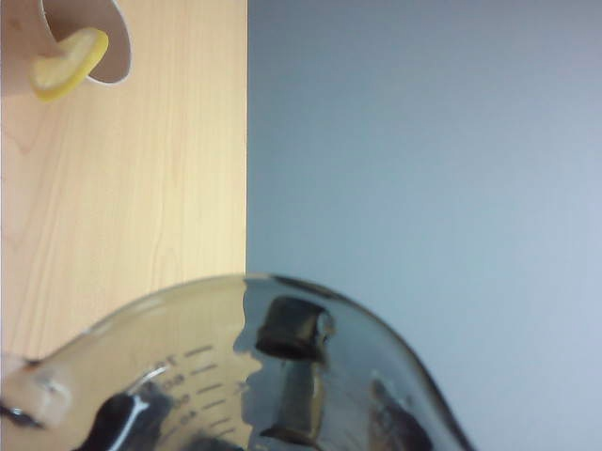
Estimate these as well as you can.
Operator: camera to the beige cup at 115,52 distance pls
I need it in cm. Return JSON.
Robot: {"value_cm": 30.7}
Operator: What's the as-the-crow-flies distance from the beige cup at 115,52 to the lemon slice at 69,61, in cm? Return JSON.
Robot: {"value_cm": 7.4}
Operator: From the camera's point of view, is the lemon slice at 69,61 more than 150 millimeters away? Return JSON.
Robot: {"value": true}
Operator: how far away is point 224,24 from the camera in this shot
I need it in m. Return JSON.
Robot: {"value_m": 0.676}
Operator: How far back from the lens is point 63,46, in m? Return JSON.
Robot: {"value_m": 0.252}
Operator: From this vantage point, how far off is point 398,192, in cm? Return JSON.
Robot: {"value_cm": 63.1}
